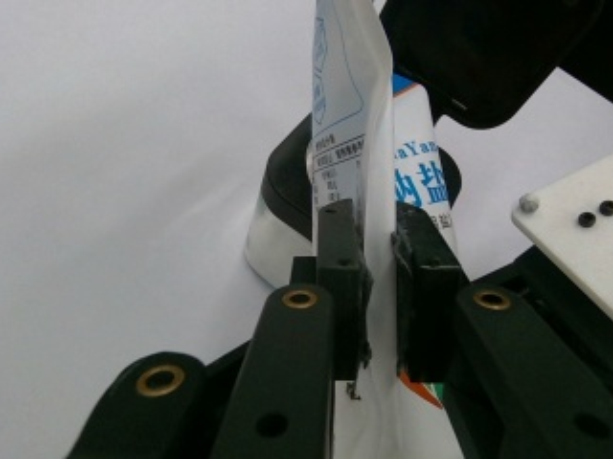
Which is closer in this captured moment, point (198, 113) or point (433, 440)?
point (433, 440)

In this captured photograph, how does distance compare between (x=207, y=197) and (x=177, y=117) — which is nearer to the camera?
(x=207, y=197)

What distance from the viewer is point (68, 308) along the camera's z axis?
196 millimetres

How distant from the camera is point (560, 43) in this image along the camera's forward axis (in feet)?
0.505

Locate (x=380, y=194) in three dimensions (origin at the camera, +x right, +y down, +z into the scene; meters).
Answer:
(0.017, -0.008, 0.093)

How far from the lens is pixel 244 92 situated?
0.940 feet

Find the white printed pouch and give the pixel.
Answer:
(353, 123)

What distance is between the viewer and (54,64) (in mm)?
260

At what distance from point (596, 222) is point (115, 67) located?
0.277 meters

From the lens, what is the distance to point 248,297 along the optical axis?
0.219 metres

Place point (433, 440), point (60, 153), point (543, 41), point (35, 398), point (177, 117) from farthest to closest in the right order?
point (177, 117) > point (60, 153) > point (433, 440) > point (35, 398) > point (543, 41)

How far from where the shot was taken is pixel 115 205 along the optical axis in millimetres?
226

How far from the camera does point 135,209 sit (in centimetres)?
22.7

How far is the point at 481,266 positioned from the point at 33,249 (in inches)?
9.95

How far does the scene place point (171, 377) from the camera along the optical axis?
6.2 centimetres

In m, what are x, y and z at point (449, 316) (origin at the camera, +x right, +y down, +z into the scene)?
(0.027, 0.016, 0.077)

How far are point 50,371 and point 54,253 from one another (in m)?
0.056

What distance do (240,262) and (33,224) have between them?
10.2 cm
